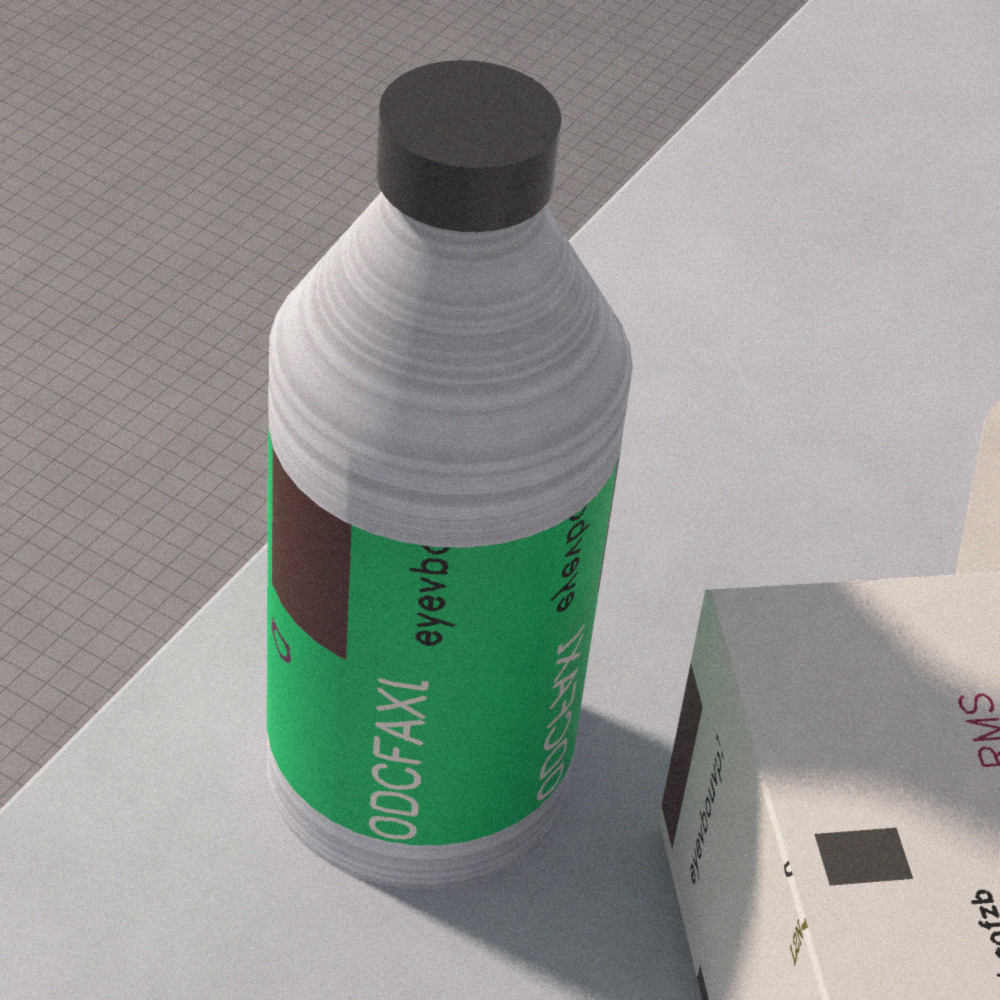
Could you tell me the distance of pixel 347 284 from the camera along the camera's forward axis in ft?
1.28

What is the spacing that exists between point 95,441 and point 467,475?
4.588 feet

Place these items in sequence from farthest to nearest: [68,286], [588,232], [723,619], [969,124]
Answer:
[68,286], [969,124], [588,232], [723,619]

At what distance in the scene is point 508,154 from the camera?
36.9 cm

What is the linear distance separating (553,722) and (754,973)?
67 millimetres

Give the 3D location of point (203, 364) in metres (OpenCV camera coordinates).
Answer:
(-0.236, -0.108, 1.825)

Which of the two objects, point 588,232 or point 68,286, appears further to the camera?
point 68,286

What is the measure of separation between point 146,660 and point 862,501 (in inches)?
43.21

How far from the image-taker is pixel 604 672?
0.52m

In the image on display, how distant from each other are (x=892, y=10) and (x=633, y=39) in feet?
4.93

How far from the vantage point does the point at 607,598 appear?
535mm

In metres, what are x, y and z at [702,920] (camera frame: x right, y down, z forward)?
(0.040, 0.083, 0.453)

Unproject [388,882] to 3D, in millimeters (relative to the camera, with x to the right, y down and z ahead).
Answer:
(-23, 79, 473)

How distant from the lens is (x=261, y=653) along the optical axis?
515 millimetres

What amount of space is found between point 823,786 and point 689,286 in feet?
0.79

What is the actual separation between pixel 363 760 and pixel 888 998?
120mm

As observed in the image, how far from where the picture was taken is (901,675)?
0.42 m

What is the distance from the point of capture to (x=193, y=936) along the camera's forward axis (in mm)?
461

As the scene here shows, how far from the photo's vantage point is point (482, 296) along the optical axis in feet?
1.25

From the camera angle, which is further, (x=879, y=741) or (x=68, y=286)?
(x=68, y=286)

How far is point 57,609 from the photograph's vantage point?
163.1 cm

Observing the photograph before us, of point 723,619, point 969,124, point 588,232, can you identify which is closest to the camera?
point 723,619

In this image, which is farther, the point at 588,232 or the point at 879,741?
the point at 588,232
